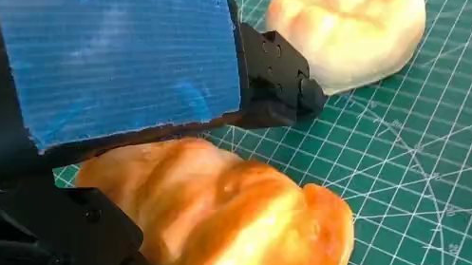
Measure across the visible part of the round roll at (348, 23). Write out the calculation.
True span: about 7.1 cm
Edges: (266, 23), (424, 23)
Span in pixels = 424 - 266 = 158 px
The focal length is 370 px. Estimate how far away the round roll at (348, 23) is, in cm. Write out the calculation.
Distance = focal length * true span / span in pixels = 370 * 7.1 / 158 = 16.6 cm
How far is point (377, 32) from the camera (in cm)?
15.8
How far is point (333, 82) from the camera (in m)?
0.174
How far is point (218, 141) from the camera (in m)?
0.192
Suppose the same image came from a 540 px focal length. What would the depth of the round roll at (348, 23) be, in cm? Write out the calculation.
Distance = focal length * true span / span in pixels = 540 * 7.1 / 158 = 24.3 cm
